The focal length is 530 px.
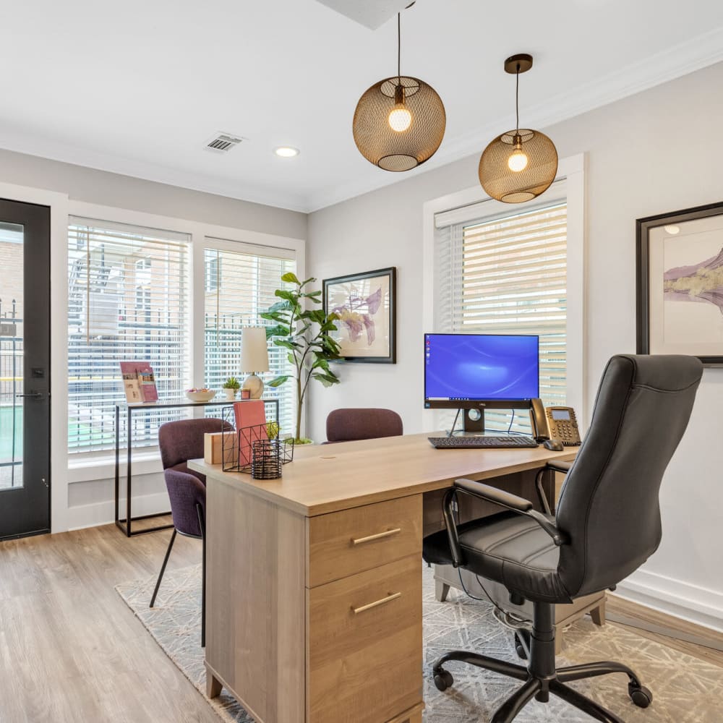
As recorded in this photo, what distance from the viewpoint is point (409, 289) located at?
3.87m

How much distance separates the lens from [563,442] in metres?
2.25

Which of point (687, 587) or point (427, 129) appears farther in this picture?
point (687, 587)

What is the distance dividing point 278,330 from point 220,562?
2.78m

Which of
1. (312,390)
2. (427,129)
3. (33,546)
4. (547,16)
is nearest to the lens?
(427,129)

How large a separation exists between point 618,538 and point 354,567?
2.43 ft

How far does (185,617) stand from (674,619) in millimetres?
2252

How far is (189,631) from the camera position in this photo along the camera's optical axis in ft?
7.52

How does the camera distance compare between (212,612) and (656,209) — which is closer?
(212,612)

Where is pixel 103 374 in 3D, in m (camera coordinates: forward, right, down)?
(3.83, -1.87, 0.09)

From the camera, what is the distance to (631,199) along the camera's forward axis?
2.65 meters

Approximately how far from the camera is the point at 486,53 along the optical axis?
2.48m

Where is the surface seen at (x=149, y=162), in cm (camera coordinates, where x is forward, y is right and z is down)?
(385, -155, -145)

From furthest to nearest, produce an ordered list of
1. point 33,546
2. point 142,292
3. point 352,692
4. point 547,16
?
point 142,292 → point 33,546 → point 547,16 → point 352,692

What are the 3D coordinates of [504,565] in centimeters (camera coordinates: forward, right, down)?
(160, 43, 62)

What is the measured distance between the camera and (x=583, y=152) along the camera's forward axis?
285 cm

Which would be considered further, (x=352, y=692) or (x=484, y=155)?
(x=484, y=155)

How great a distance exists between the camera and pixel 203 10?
2.17 meters

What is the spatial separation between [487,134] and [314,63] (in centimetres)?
123

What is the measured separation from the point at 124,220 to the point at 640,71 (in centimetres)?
336

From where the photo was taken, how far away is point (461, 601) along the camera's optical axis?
2.61 meters

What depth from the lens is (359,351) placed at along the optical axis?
4289 mm

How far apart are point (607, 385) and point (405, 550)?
733mm
